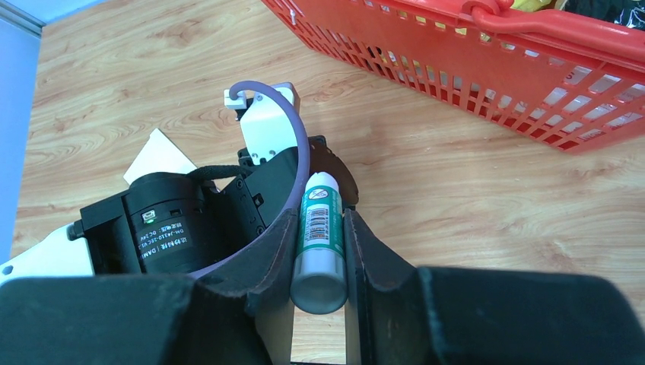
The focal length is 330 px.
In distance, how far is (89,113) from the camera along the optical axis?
659 millimetres

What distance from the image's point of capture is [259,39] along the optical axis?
1.775ft

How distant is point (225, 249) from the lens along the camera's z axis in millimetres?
205

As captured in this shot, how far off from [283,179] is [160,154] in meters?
0.444

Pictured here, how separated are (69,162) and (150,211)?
0.616 meters

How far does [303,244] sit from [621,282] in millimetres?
379

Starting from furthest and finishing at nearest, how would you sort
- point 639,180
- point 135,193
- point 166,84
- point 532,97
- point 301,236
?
point 166,84, point 639,180, point 532,97, point 135,193, point 301,236

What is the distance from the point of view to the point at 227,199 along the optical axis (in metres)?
0.235

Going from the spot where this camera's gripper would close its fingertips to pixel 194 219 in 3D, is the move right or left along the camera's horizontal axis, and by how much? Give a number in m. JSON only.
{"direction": "left", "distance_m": 0.069}

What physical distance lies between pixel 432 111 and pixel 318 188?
0.317m

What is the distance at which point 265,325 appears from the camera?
0.070 meters

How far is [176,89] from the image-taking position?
0.586 metres

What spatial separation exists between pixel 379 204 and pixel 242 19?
40.2 cm

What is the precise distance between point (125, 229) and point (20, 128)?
0.806m

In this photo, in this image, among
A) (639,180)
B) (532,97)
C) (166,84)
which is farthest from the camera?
(166,84)

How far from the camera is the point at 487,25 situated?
0.577 feet

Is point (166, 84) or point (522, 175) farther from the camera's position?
point (166, 84)

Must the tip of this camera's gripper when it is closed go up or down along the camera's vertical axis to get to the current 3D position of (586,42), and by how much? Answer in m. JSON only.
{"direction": "up", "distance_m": 0.087}

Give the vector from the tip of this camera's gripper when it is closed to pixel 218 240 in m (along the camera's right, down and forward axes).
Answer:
(-0.057, 0.019, 0.053)

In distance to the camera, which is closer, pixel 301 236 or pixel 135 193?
pixel 301 236

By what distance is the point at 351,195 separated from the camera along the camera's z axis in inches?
8.72

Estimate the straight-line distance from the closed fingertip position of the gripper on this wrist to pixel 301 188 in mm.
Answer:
44

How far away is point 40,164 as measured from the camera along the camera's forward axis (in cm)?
68.4

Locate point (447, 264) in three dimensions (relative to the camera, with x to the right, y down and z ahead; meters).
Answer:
(0.151, 0.098, 0.381)

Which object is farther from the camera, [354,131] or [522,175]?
[354,131]

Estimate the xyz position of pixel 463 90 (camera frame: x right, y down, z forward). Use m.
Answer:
(0.148, -0.092, 0.333)

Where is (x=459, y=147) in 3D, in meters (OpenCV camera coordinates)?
(0.173, -0.040, 0.400)
